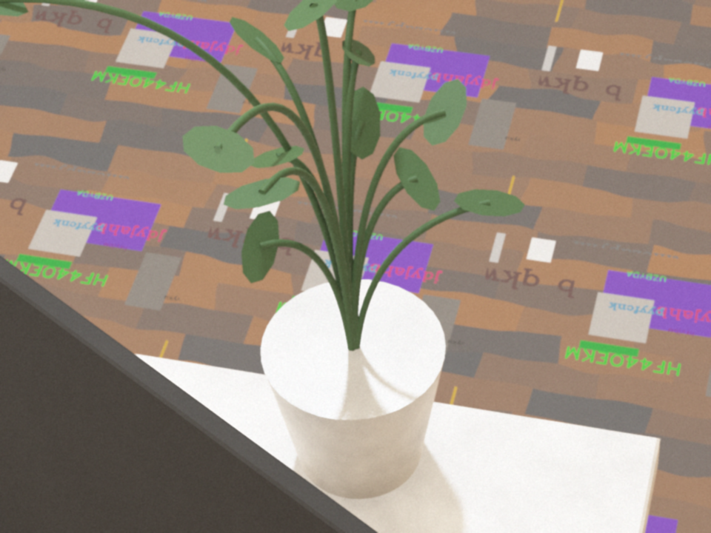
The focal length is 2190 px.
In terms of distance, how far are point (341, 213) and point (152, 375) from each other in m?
0.44

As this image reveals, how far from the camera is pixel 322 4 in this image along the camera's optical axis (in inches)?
40.33

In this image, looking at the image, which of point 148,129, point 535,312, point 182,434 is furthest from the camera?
point 148,129

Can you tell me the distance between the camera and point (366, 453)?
4.023 ft

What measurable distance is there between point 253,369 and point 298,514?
180.7 cm

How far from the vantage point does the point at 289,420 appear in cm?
123.0

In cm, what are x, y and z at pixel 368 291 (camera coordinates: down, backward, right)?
(1.4, -119.6, 0.7)

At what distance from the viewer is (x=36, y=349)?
0.75m

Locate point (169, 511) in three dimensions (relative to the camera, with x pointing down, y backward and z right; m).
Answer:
(0.084, -0.754, -0.064)

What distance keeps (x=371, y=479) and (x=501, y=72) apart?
1599mm

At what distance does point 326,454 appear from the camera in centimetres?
123.2

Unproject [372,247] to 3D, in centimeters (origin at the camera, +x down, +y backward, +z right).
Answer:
(-2.2, -260.2, 2.1)

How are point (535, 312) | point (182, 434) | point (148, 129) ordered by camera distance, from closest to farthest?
1. point (182, 434)
2. point (535, 312)
3. point (148, 129)

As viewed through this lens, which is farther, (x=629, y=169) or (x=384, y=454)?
(x=629, y=169)

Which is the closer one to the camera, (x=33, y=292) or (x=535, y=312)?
(x=33, y=292)

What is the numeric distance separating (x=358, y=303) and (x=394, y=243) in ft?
4.62

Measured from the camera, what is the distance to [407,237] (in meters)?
1.17

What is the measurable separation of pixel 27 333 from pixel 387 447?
49.9 cm

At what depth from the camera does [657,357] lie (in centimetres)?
246.8

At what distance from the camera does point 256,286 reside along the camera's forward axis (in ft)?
8.43

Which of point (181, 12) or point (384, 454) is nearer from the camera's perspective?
point (384, 454)

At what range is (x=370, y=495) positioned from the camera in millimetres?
1270

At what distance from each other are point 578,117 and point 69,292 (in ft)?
2.20
